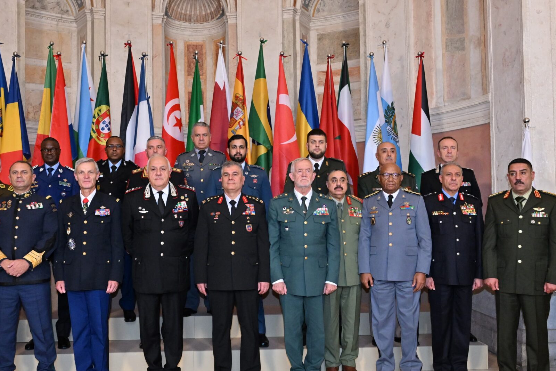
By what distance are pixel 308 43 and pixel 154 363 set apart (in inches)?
226

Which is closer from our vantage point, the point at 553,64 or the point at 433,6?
the point at 553,64

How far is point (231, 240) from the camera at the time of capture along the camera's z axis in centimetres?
459

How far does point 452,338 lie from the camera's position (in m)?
4.98

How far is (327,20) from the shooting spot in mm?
9775

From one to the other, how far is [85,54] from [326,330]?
4.89 meters

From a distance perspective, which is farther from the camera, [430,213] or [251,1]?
[251,1]

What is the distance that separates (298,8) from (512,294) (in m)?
5.71

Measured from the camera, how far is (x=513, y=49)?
6.20 m

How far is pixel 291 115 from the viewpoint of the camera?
722 cm

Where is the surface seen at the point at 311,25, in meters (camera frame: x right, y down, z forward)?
(0.49, -2.35, 9.82)

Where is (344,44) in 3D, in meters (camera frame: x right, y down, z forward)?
(0.75, -1.61, 7.66)

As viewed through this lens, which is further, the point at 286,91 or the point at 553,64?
the point at 286,91

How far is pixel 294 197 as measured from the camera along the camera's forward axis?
4.74 meters

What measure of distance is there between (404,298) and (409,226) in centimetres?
52

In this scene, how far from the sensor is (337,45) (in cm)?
972

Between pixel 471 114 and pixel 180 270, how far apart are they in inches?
183

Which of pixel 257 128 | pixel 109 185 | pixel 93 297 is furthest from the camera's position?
pixel 257 128

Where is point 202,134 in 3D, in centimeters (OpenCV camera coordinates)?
(-64, -43, 556)

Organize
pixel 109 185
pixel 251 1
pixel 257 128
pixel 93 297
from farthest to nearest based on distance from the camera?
pixel 251 1
pixel 257 128
pixel 109 185
pixel 93 297

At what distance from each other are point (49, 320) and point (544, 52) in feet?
15.2

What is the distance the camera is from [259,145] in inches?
287

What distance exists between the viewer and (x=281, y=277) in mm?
4699
